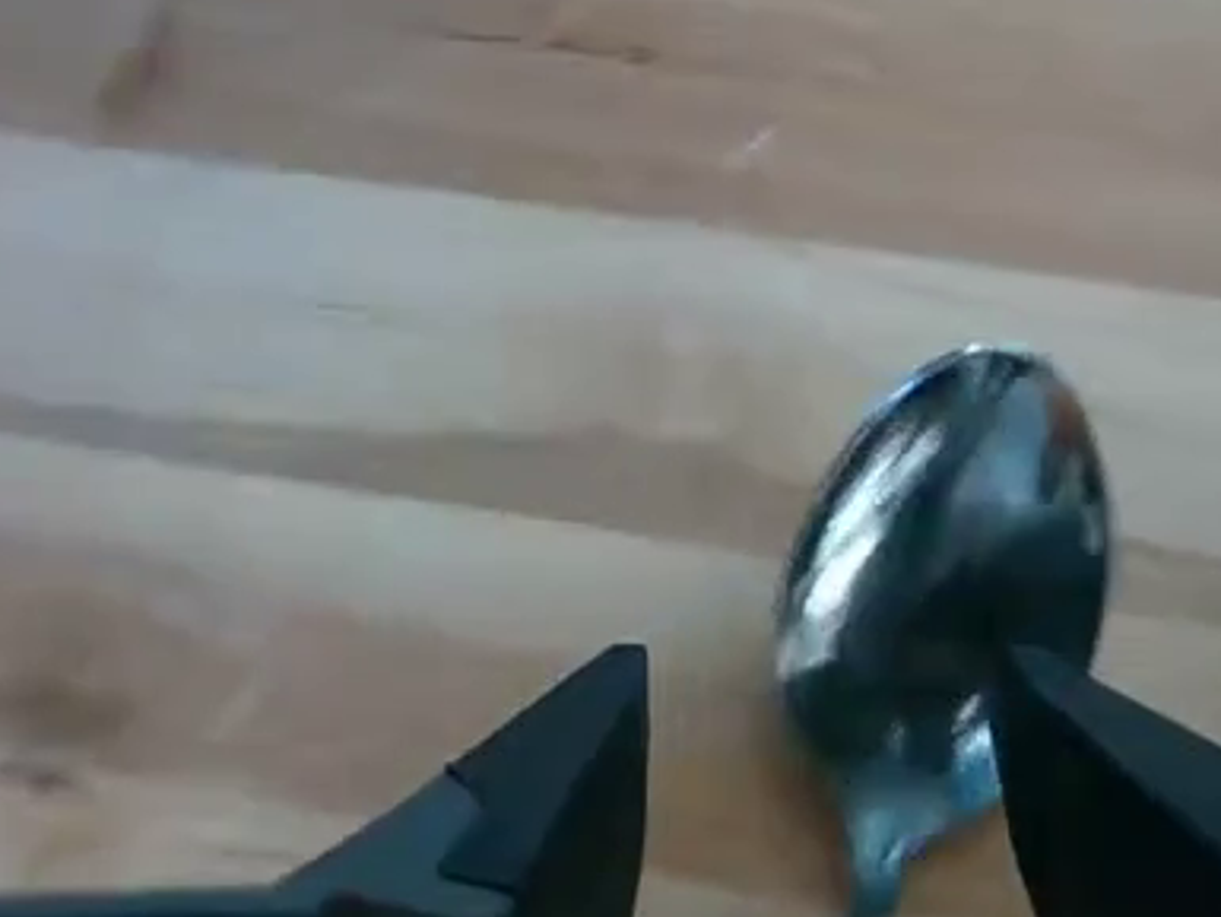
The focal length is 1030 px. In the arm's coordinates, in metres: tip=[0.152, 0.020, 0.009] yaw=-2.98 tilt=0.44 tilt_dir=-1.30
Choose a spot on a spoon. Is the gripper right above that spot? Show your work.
Spoon: at (956, 566)
Spot straight below the gripper: (845, 685)
Offset right in the picture: about 0.012 m
Offset up in the picture: about 0.013 m
Picture right, in the arm's axes = (cos(yaw), sin(yaw)) = (cos(-2.98), sin(-2.98)) = (-0.987, -0.161)
Picture up, in the arm's axes = (-sin(yaw), cos(yaw)) = (0.161, -0.987)
Move = offset right * picture right + offset up * picture up = 0.012 * (-0.987, -0.161) + 0.013 * (0.161, -0.987) = (-0.010, -0.015) m
New position = tip + move = (0.152, 0.020) + (-0.010, -0.015) = (0.142, 0.005) m
Length of the move = sqrt((-0.010)^2 + (-0.015)^2) = 0.018 m
Lined up (within 0.02 m)? 0.018 < 0.02, so yes
